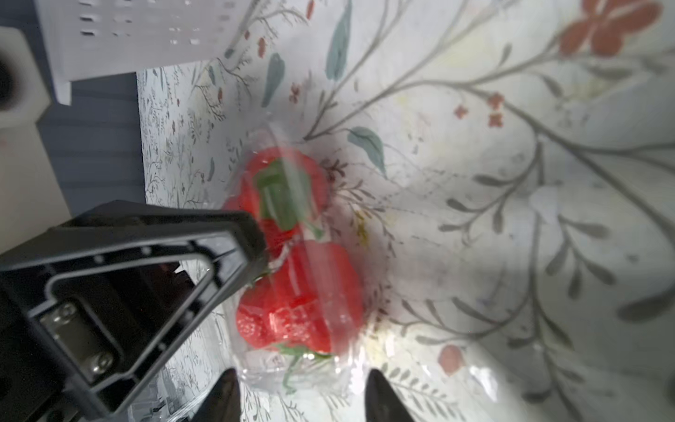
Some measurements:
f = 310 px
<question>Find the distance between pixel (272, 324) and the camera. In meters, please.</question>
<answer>0.117 m</answer>
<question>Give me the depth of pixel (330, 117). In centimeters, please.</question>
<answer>14.4 cm</answer>
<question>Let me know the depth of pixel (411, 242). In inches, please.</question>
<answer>4.6 in</answer>
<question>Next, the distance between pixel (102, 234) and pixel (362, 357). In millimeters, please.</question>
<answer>112 mm</answer>
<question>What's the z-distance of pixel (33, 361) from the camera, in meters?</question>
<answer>0.093 m</answer>
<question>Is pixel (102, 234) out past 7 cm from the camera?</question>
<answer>yes</answer>
